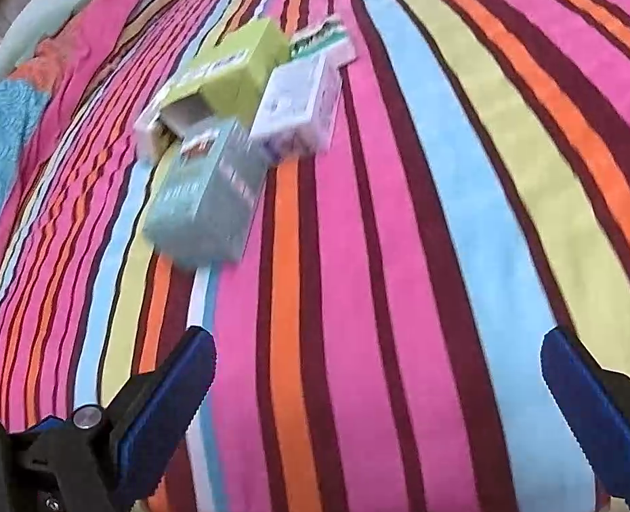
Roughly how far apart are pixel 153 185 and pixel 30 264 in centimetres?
22.4

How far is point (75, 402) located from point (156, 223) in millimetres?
155

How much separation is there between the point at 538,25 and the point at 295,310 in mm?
265

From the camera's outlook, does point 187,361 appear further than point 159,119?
No

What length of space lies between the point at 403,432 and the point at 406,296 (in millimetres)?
61

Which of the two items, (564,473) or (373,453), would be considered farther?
(373,453)

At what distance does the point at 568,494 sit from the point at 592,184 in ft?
0.462

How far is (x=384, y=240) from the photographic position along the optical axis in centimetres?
20.4

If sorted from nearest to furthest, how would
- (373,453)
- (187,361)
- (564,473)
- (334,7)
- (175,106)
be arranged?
(187,361), (564,473), (373,453), (175,106), (334,7)

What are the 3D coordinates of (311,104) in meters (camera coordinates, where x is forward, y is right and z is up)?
(0.250, -0.004, 0.095)

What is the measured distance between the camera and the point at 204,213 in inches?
8.54

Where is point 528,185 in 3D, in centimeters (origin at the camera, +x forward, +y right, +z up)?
(18.1, 10.3, 3.3)

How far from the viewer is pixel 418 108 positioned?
24.6 cm

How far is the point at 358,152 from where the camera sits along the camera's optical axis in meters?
0.249

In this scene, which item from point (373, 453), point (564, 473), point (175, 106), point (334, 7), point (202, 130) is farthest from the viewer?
point (334, 7)

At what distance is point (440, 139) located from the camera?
0.224 meters

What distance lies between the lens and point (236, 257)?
24.1 centimetres

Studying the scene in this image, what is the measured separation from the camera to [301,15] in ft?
1.407

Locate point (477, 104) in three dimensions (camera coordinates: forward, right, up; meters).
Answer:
(0.226, 0.097, 0.092)

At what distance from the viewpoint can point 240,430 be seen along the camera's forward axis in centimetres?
18.9

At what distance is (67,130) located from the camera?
650 millimetres

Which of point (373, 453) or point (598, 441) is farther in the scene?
point (373, 453)

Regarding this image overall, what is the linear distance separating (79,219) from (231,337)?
28.9cm
